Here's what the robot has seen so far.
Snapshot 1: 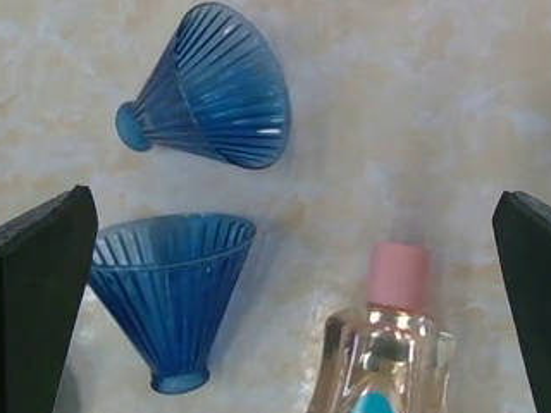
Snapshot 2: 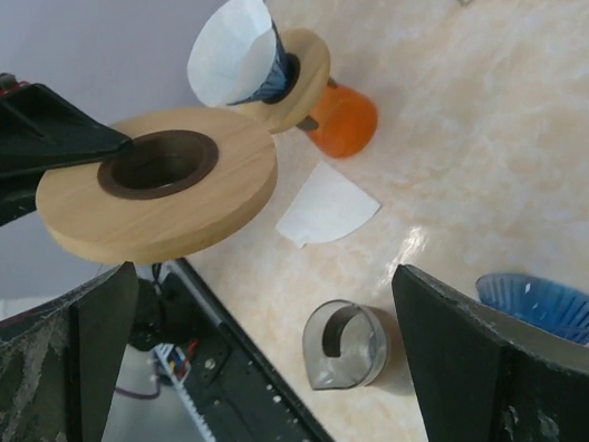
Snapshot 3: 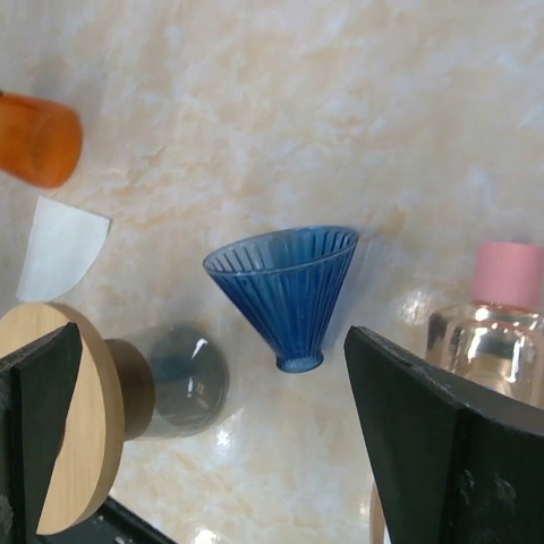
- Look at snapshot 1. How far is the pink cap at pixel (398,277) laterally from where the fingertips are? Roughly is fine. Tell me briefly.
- About 2 in right, I think.
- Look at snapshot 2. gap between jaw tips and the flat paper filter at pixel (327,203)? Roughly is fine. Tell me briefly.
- About 17 in.
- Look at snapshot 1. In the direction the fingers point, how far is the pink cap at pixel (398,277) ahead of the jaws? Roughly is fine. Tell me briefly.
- About 3 in.
